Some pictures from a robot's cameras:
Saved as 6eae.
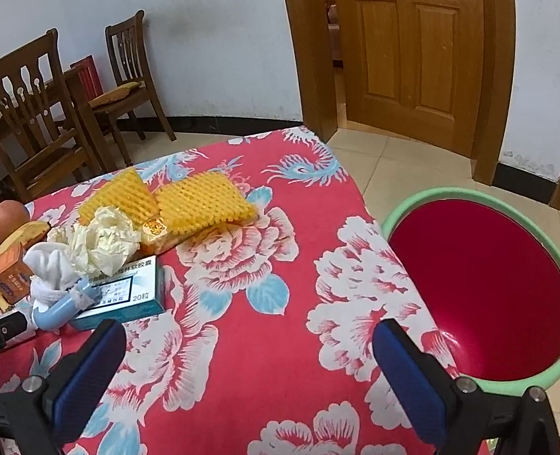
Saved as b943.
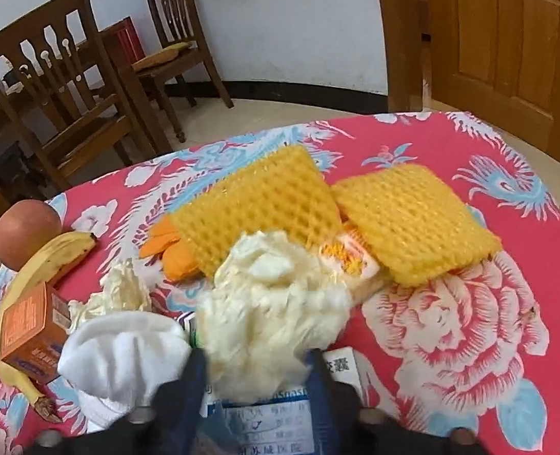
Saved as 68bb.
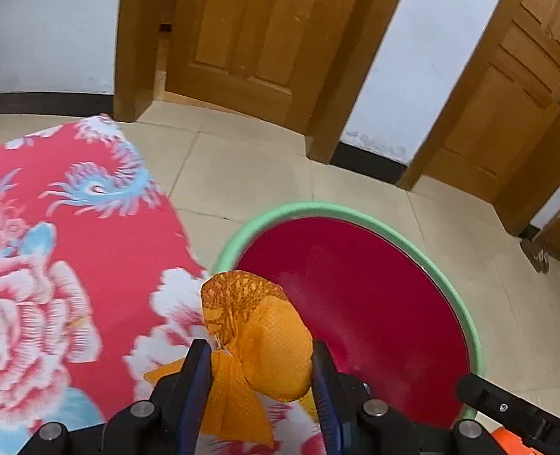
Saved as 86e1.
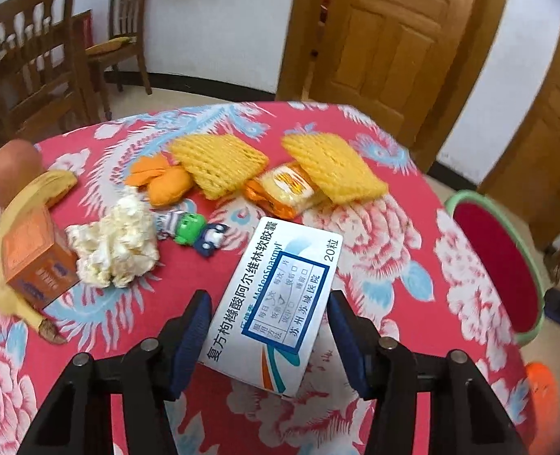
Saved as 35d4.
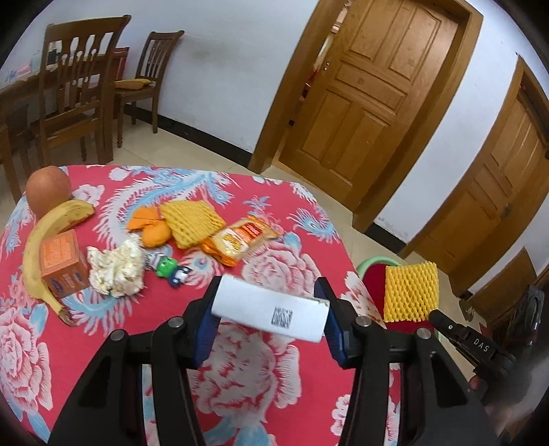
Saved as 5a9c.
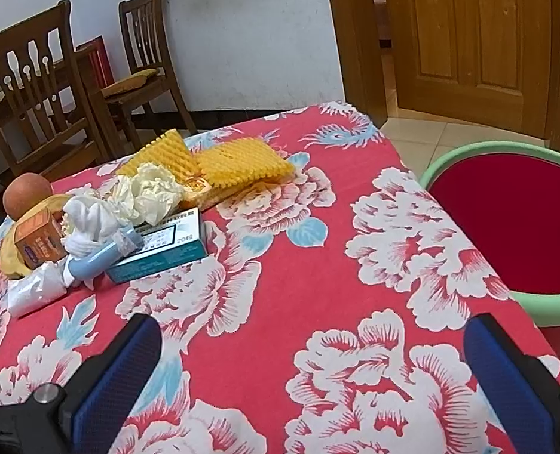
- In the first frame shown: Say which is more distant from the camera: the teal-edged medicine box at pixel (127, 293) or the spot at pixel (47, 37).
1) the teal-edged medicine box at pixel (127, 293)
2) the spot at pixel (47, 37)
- 2
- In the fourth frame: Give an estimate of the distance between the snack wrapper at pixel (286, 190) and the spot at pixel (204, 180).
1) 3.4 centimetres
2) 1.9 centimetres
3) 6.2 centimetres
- 3
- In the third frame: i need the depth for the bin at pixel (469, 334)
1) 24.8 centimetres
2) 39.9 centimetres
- 1
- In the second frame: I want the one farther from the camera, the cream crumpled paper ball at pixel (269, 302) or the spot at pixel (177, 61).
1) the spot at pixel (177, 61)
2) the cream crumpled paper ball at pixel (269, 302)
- 1
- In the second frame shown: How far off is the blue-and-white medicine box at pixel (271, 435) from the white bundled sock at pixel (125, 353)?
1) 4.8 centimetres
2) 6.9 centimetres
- 2
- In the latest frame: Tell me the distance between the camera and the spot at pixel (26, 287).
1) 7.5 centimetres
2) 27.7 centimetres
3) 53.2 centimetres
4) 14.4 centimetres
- 2
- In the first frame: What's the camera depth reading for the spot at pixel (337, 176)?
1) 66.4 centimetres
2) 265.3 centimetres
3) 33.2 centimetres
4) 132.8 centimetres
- 3
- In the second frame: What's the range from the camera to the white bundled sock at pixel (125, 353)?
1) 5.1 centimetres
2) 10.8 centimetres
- 2
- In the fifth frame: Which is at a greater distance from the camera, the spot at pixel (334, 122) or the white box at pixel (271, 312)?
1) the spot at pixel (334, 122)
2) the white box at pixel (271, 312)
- 1
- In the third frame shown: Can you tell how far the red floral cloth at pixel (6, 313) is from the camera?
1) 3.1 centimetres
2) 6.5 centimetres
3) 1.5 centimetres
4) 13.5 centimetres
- 4
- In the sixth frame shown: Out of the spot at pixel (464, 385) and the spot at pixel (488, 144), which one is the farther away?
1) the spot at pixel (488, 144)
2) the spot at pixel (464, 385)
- 1
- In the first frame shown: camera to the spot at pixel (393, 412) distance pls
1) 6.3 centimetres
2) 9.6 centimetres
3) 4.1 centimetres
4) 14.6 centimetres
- 4
